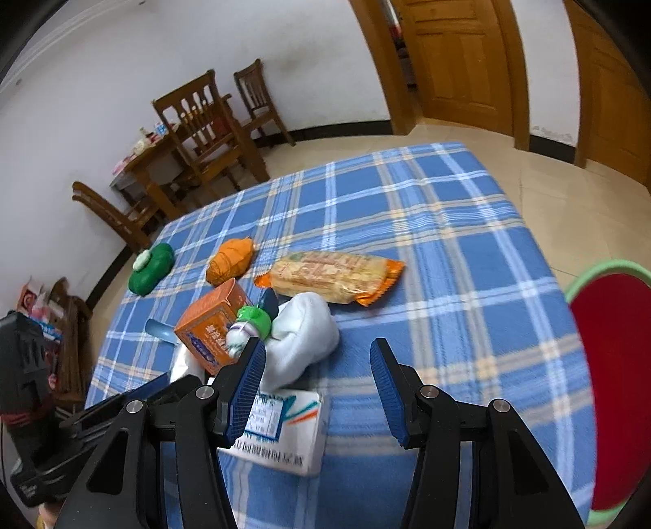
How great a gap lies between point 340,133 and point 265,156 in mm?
788

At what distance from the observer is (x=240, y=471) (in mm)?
125

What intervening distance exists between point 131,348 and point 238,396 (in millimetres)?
281

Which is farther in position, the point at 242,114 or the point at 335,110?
the point at 242,114

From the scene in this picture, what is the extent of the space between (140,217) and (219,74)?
167.3 cm

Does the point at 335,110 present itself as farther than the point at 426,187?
Yes

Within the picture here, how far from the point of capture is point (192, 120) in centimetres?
102.4

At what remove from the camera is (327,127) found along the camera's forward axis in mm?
1843

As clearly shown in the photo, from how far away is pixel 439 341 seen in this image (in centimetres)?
13.9

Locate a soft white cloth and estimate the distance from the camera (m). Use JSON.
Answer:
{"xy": [303, 342], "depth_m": 0.122}

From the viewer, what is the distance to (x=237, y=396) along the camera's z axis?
76 millimetres

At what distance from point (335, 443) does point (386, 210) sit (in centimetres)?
20.1

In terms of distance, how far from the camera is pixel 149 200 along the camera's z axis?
4.567ft

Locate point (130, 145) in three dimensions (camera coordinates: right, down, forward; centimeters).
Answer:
(-187.3, -130.9, 169.2)

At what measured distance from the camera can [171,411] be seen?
6.8 cm

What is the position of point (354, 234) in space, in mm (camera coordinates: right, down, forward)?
(31, -40, 225)

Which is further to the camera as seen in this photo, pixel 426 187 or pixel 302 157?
pixel 302 157

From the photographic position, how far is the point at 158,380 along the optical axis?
0.165 m
